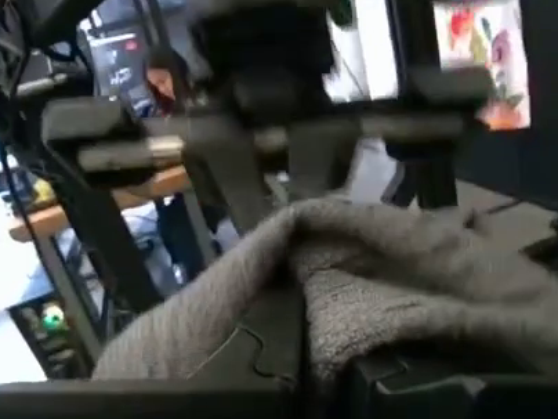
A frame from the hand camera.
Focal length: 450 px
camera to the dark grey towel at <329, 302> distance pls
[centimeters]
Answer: 8.4 cm
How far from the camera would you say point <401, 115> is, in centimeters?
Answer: 20.1 cm
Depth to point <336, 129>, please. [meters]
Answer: 0.179 m
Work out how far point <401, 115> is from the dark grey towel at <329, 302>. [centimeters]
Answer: 13.9 cm
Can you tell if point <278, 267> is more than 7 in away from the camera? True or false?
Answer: false
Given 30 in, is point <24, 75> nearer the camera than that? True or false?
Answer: true
